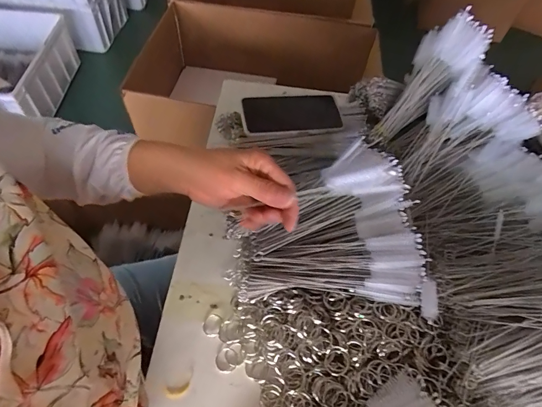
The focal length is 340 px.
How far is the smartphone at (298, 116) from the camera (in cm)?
57.3
